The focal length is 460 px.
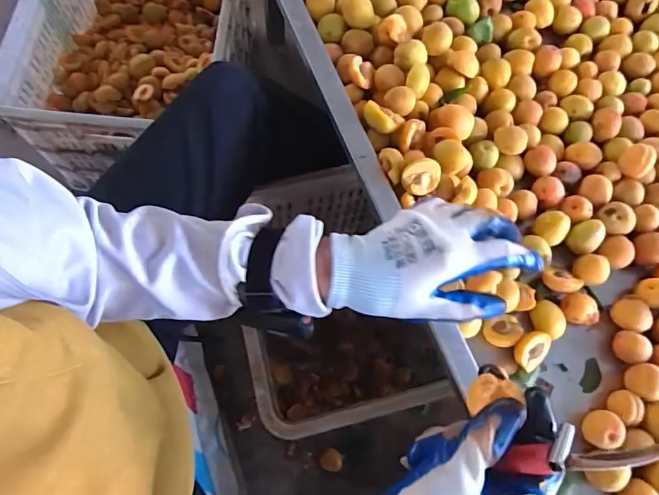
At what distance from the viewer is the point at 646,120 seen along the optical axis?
0.596 meters

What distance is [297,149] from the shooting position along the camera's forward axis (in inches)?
27.23

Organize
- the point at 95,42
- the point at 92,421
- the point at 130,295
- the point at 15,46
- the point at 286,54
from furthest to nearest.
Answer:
the point at 286,54 > the point at 95,42 > the point at 15,46 > the point at 130,295 > the point at 92,421

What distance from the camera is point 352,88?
1.869 ft

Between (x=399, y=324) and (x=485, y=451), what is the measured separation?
0.614m

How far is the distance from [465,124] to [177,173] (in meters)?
0.344

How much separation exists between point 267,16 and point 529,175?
75.7 centimetres

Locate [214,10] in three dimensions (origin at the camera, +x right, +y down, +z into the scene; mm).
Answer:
(-257, -529, 1022)

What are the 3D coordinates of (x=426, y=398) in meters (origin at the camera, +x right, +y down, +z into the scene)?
(0.127, 0.197, 0.599)

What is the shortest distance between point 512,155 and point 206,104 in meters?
0.364

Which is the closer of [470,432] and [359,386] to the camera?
[470,432]

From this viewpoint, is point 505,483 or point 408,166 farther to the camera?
point 408,166

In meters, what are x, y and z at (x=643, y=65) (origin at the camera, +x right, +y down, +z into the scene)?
(0.429, -0.249, 0.627)

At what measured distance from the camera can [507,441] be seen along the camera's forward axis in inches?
11.28

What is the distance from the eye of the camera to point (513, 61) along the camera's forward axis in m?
0.608

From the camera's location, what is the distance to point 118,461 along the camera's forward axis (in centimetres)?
29.3

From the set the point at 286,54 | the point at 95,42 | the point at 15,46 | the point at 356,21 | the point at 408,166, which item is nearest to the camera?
the point at 408,166

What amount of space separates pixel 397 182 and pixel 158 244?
0.263 meters

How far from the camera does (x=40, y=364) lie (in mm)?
267

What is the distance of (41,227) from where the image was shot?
1.041ft

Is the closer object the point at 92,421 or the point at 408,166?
the point at 92,421

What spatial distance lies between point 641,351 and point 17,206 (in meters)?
0.583

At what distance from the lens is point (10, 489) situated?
225mm
